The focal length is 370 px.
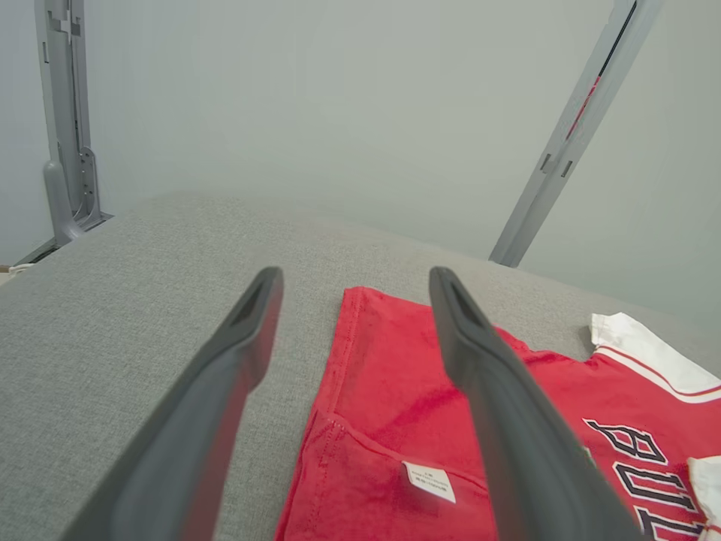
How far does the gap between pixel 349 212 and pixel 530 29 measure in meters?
0.487

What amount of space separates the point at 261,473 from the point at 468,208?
0.722 meters

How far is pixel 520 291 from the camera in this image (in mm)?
483

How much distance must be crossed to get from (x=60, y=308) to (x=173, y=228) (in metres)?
0.154

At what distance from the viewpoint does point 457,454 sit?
243mm

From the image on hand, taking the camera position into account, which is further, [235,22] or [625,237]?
[625,237]

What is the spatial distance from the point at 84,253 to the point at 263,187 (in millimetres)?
521

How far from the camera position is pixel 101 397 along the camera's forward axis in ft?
0.737

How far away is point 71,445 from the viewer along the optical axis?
0.655 ft

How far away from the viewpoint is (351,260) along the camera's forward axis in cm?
42.9

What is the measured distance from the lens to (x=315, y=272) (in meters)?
0.389

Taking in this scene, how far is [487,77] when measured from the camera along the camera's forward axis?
2.261 ft

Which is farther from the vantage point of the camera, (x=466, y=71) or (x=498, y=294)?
(x=466, y=71)

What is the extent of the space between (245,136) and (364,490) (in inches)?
29.28

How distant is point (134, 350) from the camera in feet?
0.842

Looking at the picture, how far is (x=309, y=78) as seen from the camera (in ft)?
2.327

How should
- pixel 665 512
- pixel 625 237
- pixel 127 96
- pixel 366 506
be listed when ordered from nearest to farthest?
1. pixel 366 506
2. pixel 665 512
3. pixel 127 96
4. pixel 625 237

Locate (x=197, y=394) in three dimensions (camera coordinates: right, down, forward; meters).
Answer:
(-0.030, 0.023, 0.067)

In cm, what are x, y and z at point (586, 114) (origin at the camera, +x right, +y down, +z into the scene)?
(43.8, -30.3, 71.0)

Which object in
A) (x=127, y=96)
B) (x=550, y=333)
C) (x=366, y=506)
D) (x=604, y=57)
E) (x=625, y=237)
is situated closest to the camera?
(x=366, y=506)

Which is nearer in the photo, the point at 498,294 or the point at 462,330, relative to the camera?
the point at 462,330

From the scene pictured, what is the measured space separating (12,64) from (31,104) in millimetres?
78

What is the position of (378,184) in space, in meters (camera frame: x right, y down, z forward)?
(0.039, -0.191, 0.809)
